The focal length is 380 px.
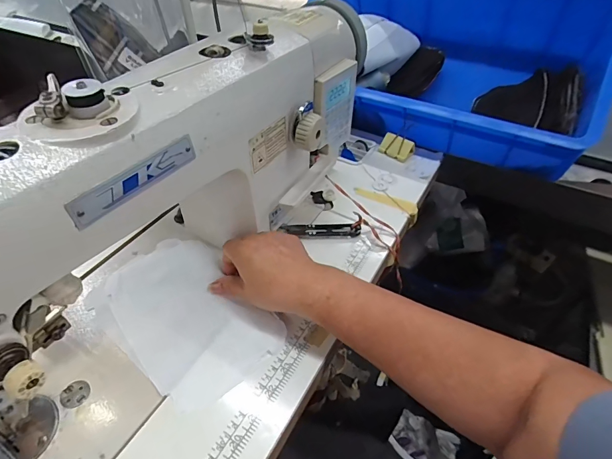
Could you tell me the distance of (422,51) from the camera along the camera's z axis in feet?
2.605

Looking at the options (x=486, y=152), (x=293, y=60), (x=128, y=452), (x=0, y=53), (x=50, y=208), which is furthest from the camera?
(x=0, y=53)

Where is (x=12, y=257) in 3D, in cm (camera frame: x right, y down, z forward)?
(-17.2, 1.6, 21.8)

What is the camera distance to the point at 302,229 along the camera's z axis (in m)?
0.487

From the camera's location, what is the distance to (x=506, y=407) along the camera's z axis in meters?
0.287

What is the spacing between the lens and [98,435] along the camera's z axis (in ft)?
1.039

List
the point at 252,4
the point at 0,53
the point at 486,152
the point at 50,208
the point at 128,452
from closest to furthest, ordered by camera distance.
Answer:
1. the point at 50,208
2. the point at 128,452
3. the point at 486,152
4. the point at 252,4
5. the point at 0,53

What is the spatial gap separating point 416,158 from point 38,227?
20.75 inches

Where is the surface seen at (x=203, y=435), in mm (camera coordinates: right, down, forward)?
(-87, 174, 317)

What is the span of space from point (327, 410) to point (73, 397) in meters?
0.310

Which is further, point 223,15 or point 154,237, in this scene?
point 223,15

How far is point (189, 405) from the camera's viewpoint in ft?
1.096

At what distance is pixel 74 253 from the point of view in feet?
0.818

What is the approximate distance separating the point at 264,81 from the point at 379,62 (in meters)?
0.435

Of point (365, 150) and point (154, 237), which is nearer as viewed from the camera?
point (154, 237)

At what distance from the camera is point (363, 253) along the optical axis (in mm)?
469

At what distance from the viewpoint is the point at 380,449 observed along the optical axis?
0.470 meters

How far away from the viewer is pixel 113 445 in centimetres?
31.2

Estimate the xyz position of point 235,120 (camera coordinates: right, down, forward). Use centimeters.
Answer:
(-6.4, -9.9, 33.9)

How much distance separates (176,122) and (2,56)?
1664 mm

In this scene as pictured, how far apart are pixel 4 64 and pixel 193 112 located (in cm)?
166.5

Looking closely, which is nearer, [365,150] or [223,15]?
[365,150]

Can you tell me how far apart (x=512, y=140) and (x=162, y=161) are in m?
0.498
